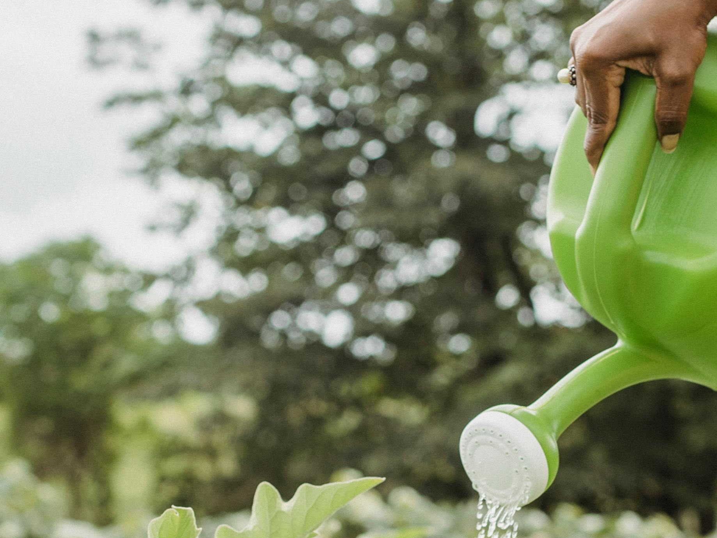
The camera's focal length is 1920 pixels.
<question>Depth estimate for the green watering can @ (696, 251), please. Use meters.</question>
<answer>1.318m.</answer>
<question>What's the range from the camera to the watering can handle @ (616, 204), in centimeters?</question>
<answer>Looks like 130.9cm.</answer>
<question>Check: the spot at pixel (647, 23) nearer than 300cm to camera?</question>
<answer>yep</answer>
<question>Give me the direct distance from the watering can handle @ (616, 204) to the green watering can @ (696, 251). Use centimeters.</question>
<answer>It comes to 6.4cm.</answer>
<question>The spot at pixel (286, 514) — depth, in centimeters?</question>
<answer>The depth is 110.0cm.</answer>
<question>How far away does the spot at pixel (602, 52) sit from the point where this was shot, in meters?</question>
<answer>Roughly 1.226m.</answer>
